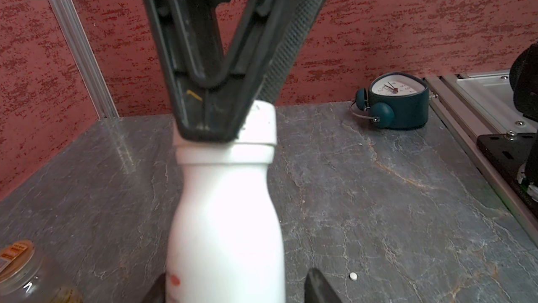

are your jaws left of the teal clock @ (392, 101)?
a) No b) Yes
b) Yes
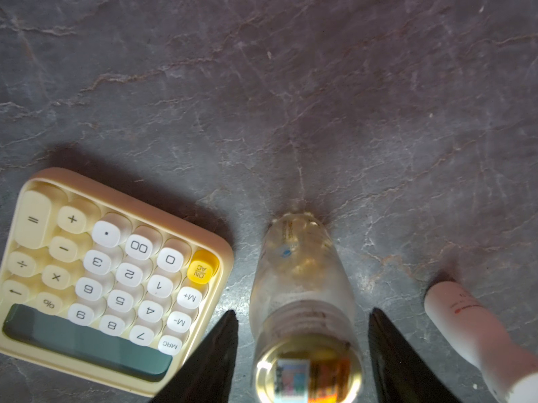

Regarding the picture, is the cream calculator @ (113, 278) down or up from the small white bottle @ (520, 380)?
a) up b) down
a) up
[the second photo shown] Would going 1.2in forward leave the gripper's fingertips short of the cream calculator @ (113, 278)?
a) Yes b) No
a) Yes
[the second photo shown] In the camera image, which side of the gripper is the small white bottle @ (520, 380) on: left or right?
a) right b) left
a) right
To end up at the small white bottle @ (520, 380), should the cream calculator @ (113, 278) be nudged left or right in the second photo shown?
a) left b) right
b) right
